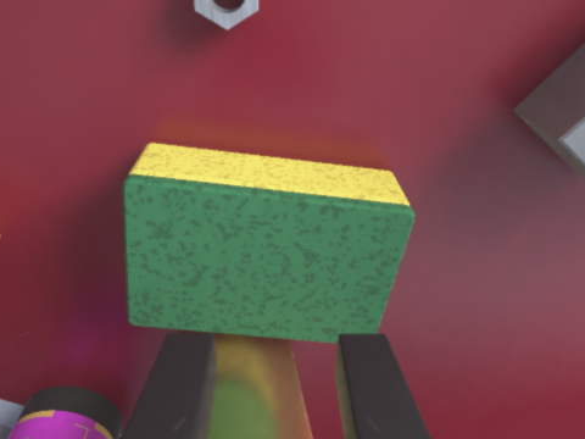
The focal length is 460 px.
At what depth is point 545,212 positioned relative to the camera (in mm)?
195

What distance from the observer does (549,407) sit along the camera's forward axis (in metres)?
0.260

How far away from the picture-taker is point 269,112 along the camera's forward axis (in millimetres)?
168

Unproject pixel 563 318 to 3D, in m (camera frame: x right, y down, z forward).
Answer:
(0.129, 0.047, 0.226)

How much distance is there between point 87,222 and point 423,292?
0.150m

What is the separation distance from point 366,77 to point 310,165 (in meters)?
0.037

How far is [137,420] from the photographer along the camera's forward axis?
76mm

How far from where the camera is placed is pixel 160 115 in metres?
0.166

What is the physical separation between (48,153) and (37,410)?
0.445 feet

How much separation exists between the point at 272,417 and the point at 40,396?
0.143 meters

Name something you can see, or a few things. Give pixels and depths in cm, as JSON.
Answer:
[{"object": "cup", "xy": [256, 390], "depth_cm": 16.9}, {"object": "sponge", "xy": [260, 244], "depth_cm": 15.6}]

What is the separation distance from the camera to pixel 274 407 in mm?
166

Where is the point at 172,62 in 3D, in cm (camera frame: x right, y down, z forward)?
(-4.1, -5.4, 15.7)

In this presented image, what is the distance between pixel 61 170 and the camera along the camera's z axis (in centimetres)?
17.5

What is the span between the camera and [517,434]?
0.271 meters
